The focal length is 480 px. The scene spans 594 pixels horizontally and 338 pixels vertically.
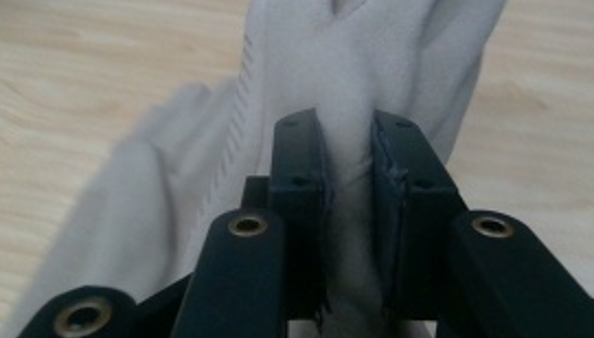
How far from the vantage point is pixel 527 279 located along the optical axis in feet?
0.20

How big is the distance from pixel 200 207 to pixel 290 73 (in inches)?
5.20

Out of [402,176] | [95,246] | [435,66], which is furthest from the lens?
[95,246]

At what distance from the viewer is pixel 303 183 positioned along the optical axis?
3.08 inches

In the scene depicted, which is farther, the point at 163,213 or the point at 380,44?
the point at 163,213

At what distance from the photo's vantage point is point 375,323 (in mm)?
87

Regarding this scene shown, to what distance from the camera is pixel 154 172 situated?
24.5 cm

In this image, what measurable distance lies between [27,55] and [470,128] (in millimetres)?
311

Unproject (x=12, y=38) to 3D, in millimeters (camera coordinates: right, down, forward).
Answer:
(-219, -100, 355)

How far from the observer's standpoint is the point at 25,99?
1.027 ft

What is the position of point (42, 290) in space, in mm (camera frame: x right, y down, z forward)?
(-121, 57, 229)

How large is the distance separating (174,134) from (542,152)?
0.20 meters

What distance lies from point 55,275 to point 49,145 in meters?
0.09

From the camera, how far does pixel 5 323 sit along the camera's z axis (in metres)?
0.23

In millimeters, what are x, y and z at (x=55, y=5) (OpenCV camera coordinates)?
(-198, -134, 378)

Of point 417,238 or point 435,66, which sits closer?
point 417,238

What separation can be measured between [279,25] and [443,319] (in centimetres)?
7.8

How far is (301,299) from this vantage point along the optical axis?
80 millimetres

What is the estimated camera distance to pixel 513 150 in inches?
10.14

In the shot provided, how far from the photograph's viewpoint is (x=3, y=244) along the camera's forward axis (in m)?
0.25

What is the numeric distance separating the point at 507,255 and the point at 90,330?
0.176ft

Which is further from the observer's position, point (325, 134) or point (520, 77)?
point (520, 77)

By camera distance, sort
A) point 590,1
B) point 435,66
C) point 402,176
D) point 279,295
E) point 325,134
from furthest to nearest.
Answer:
point 590,1 > point 435,66 > point 325,134 > point 402,176 > point 279,295
